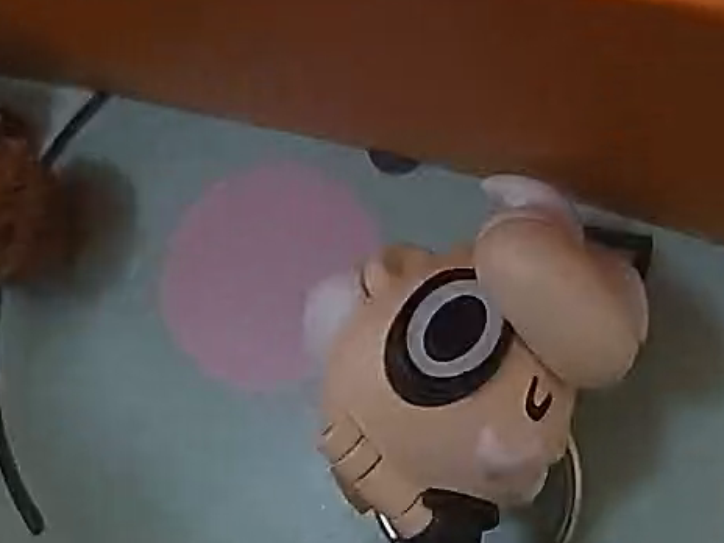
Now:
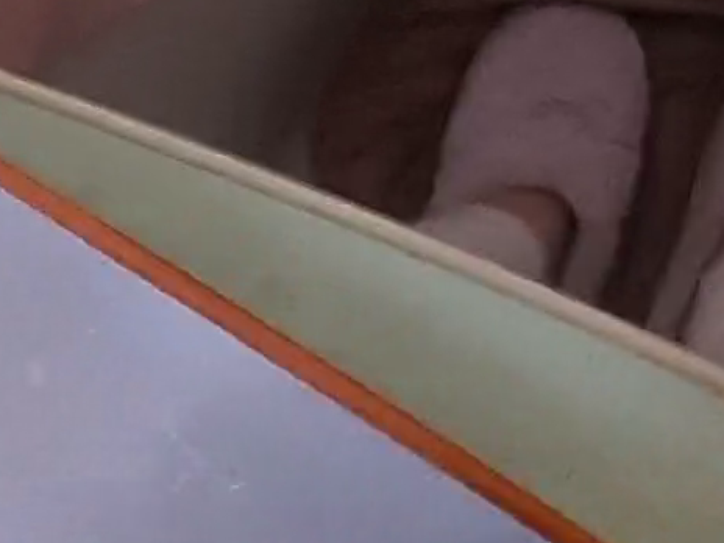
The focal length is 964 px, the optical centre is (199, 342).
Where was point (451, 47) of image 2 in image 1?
out of view
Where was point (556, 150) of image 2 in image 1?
out of view
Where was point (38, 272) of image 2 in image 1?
out of view
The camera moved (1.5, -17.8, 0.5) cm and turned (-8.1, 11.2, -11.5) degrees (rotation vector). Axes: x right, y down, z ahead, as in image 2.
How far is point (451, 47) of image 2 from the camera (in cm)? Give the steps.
Match in image 1: out of view, so can't triangulate
Depth ≈ 56.4 cm
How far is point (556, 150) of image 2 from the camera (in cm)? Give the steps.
Match in image 1: out of view, so can't triangulate
Depth ≈ 50.0 cm
